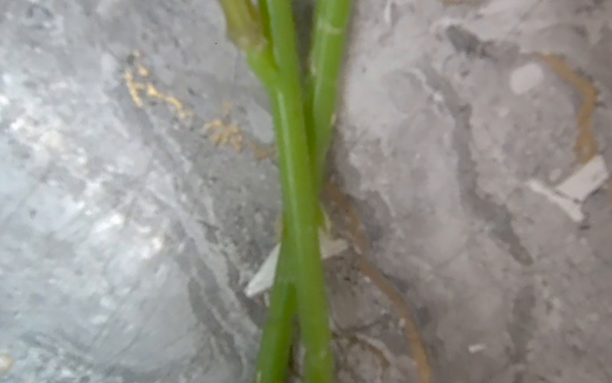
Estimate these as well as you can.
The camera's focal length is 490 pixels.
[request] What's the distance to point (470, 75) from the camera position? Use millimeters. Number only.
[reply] 78
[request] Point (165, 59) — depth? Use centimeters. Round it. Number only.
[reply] 8
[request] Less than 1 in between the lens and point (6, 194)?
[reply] No
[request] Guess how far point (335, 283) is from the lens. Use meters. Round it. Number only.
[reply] 0.09
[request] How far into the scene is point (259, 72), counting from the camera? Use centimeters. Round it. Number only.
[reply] 8
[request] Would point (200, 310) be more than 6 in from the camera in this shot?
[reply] No
